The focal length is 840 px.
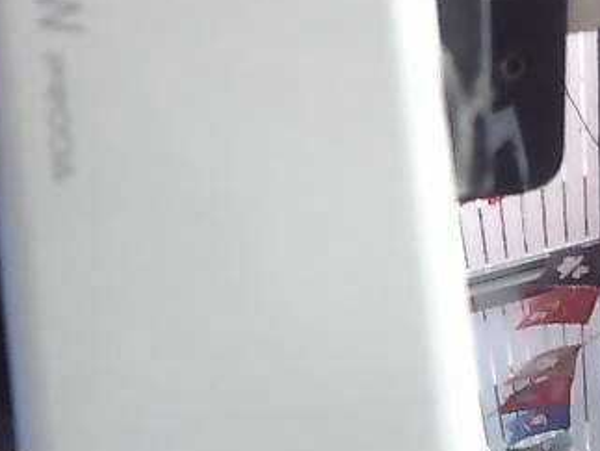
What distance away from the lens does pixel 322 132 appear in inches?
3.00

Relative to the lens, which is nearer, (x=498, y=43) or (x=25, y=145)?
(x=25, y=145)

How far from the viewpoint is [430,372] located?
75 mm

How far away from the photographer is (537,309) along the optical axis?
269.3 cm

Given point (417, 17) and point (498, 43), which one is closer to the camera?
point (417, 17)

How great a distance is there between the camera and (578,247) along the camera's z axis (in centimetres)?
254.5

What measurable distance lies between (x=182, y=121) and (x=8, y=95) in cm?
1.6

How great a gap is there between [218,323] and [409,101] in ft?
0.087

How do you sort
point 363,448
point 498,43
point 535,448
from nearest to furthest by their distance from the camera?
1. point 363,448
2. point 498,43
3. point 535,448

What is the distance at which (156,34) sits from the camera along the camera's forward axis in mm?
77

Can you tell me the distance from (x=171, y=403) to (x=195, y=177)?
0.067 feet

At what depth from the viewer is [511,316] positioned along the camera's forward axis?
8.838 ft

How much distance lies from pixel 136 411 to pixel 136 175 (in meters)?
0.021

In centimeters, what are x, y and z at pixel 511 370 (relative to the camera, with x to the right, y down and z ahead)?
(72.7, 49.8, 288.1)

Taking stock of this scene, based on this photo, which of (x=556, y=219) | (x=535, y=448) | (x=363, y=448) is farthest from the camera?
(x=535, y=448)

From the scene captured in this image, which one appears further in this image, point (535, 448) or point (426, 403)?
point (535, 448)

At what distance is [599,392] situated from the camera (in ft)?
9.959

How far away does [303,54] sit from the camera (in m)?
0.077

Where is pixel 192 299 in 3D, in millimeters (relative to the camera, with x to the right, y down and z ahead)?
(-10, 7, 75)

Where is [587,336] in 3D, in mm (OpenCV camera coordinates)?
(963, 374, 2825)

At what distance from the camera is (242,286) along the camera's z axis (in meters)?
0.075

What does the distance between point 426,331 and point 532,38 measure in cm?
9.1
